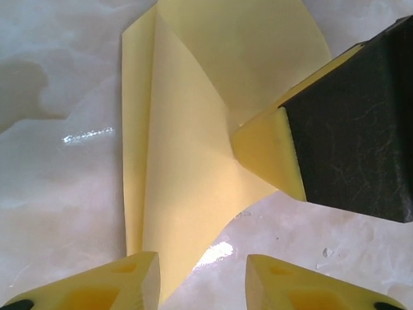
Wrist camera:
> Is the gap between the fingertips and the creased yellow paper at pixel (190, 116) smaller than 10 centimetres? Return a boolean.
true
